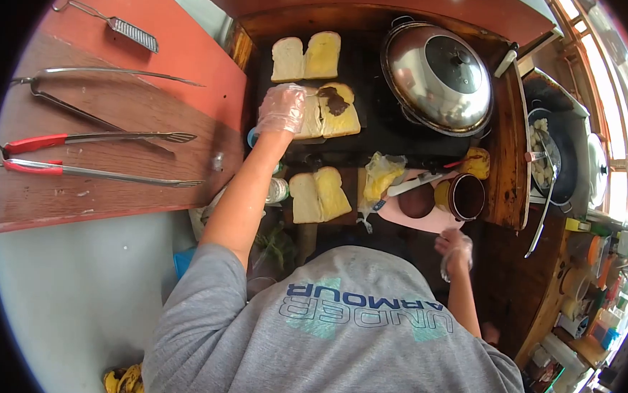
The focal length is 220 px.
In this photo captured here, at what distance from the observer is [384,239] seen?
1.343m

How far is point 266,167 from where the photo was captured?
386mm

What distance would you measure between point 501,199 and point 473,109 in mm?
274

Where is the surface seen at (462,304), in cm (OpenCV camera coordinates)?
(33.7, 24.7, 37.4)

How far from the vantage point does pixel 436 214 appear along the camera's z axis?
0.637m

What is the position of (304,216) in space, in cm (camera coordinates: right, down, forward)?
(-3.1, 6.3, 68.9)

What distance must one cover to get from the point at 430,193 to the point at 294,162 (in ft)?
1.479

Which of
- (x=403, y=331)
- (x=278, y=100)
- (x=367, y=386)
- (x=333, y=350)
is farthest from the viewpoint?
(x=278, y=100)

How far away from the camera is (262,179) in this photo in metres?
0.386

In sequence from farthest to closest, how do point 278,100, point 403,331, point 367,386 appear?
point 278,100
point 403,331
point 367,386

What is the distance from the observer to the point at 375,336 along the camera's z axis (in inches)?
8.10

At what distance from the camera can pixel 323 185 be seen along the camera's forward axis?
0.665 m

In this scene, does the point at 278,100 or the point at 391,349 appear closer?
the point at 391,349

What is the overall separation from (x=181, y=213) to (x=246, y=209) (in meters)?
0.277

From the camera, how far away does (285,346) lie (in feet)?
0.623

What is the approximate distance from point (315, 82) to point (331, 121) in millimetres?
168

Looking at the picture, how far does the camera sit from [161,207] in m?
0.337

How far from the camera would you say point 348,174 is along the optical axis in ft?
2.203

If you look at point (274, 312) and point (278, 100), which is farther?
point (278, 100)

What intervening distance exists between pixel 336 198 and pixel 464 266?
0.414m

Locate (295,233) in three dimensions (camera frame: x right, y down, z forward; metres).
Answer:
(-0.100, 0.199, 1.174)

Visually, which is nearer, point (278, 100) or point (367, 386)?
point (367, 386)

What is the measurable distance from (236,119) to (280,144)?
0.284 metres
